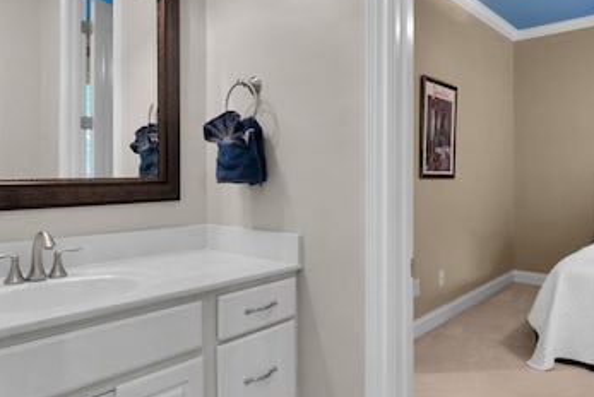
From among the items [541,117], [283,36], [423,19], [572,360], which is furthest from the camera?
[541,117]

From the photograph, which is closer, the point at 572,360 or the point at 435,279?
the point at 572,360

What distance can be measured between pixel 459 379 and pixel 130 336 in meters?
2.16

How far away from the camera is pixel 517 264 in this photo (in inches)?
195

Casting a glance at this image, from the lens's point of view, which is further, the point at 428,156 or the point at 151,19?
the point at 428,156

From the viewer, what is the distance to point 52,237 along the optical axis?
1640 millimetres

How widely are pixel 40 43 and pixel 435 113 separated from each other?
2.82 m

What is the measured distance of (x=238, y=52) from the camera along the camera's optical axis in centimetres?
190

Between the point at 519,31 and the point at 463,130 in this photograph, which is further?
the point at 519,31

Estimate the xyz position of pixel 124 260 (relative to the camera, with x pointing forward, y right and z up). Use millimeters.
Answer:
(1821, -652, -233)

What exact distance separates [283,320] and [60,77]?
46.4 inches

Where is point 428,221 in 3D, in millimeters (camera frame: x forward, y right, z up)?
(3549, 1038, -173)

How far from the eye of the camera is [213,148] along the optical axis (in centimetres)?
208

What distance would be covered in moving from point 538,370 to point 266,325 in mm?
2089

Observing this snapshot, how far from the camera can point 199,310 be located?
1.40 meters

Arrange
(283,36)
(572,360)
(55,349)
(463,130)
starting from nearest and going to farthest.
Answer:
(55,349), (283,36), (572,360), (463,130)

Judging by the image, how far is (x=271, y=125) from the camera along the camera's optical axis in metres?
1.76

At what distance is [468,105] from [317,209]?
119 inches

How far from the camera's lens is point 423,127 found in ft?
11.4

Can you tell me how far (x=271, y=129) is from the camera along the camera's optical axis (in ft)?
5.79

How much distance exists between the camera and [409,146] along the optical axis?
1425mm

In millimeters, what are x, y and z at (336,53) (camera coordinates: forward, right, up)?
(1535, 138, 492)

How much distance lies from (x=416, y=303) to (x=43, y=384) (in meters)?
2.76
